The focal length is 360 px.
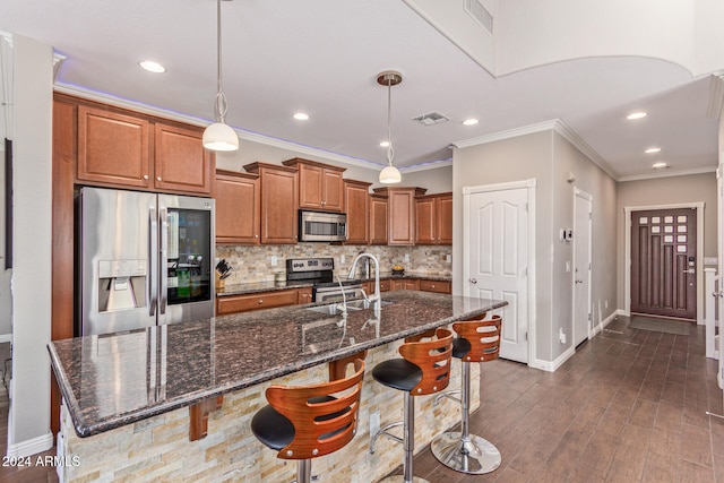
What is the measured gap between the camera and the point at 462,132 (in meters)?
4.15

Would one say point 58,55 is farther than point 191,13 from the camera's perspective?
Yes

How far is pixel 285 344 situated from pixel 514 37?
2.72m

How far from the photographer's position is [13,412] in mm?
2262

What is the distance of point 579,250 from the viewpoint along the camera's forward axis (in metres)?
4.68

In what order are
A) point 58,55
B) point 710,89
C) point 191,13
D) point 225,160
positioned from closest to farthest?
point 191,13
point 58,55
point 710,89
point 225,160

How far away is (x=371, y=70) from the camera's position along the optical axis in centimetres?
269

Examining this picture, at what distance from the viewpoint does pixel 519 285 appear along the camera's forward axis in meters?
4.03

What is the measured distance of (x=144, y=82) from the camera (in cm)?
292

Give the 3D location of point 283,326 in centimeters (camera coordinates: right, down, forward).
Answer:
(-41, 45, 190)

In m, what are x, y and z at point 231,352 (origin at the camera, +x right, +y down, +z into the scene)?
(-0.52, 0.44, 1.44)

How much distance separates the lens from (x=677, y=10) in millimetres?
2609

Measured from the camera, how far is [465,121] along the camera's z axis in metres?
3.77

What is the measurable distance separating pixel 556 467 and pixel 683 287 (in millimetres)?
5994

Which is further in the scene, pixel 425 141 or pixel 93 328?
pixel 425 141

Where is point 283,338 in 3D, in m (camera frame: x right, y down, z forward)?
(-0.36, 0.44, 1.65)

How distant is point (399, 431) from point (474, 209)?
2902 millimetres

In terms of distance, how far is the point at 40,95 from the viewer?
234 centimetres

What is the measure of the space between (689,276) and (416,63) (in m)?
6.62

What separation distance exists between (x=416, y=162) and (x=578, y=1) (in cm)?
327

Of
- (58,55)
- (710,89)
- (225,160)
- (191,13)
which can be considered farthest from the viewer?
(225,160)

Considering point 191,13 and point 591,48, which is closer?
point 191,13

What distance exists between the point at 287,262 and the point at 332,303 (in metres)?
2.21
